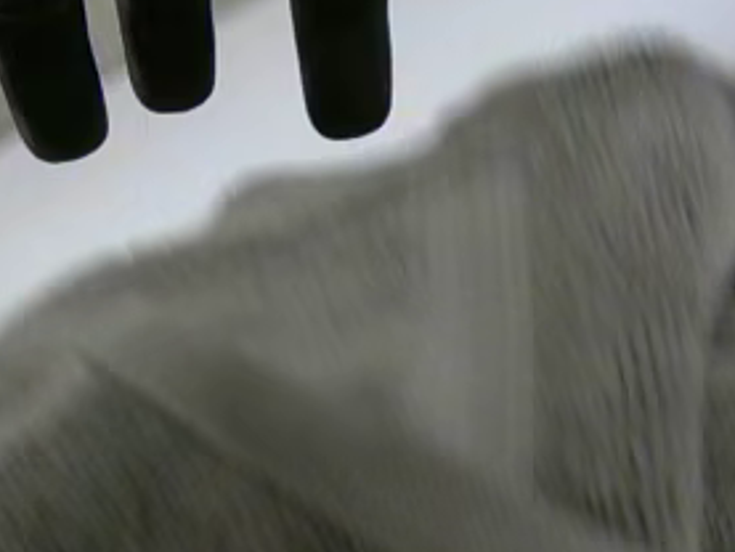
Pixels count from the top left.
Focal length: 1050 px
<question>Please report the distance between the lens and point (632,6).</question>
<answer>54.2 cm</answer>
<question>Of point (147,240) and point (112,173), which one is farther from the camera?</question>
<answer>point (112,173)</answer>
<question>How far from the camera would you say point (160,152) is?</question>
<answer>59.5 cm</answer>
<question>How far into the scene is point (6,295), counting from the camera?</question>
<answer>49.1 cm</answer>
